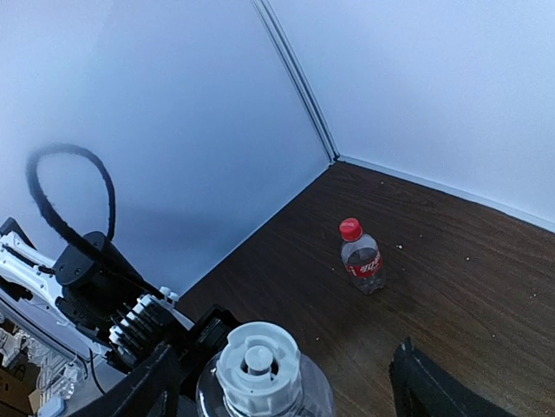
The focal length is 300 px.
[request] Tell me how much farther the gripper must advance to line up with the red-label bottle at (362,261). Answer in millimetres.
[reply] 307 mm
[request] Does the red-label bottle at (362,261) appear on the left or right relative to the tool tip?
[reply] right
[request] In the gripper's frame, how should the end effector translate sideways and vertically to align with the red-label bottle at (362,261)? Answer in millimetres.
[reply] 123 mm right, then 166 mm down
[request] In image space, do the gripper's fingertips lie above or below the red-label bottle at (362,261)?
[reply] below
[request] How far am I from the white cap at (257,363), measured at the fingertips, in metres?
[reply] 0.010 m
